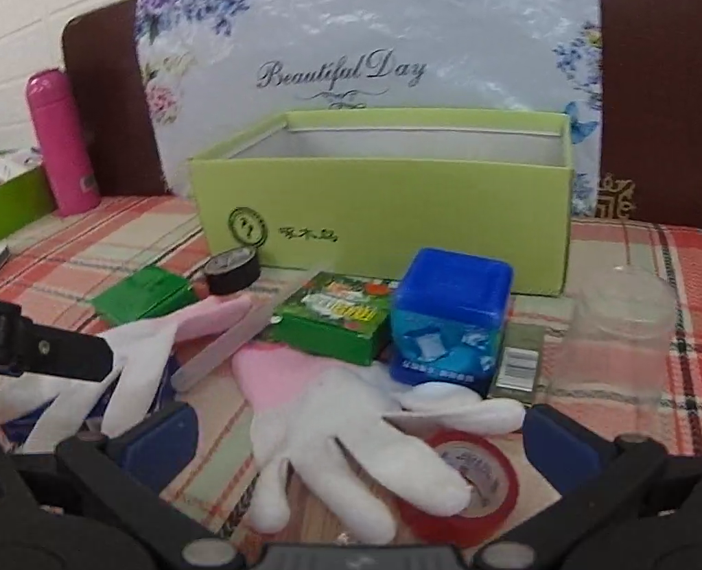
How far off is the spot at pixel column 630, row 372 from whoever took this picture in centimetres? Tell me briefly.
Approximately 18.5 cm.
What's the depth to the spot at pixel column 88, row 48 in centimetres? Tell me briefly.
I'd estimate 55.2 cm.
The spot at pixel column 302, row 247 — depth in centimetres? Tell me briefly.
Roughly 37.3 cm.
How far does the camera sit from the spot at pixel column 438, row 128 in centimetres? Tell me briefly.
44.3 cm from the camera.
quick q: the spot at pixel column 641, row 100 under 30 cm from the cam?
no
Quick one: depth of the spot at pixel column 548, row 498 in centimetres? Tell me briefly.
About 19.7 cm from the camera.
